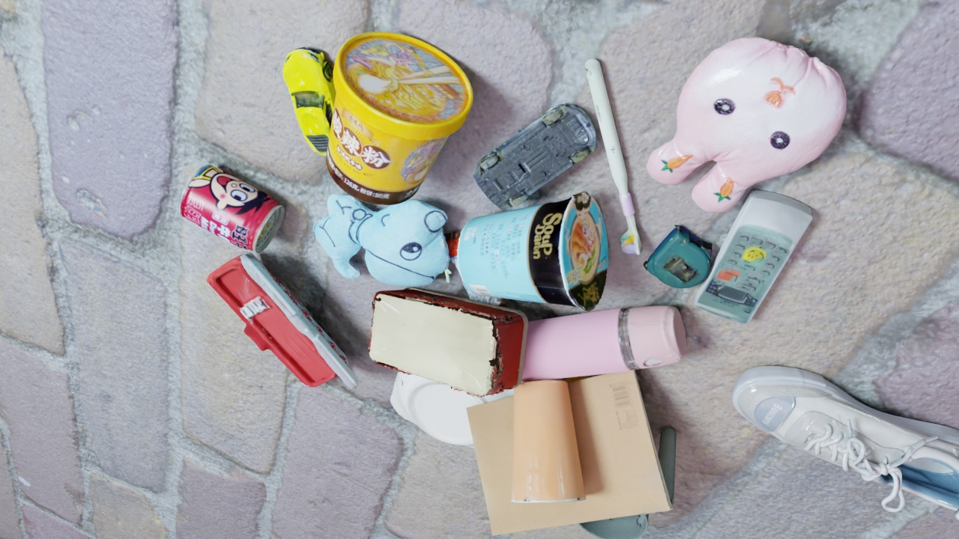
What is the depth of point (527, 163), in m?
0.612
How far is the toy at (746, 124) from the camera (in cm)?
55.8
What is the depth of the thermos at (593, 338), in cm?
72.8
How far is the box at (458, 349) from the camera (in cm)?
72.2
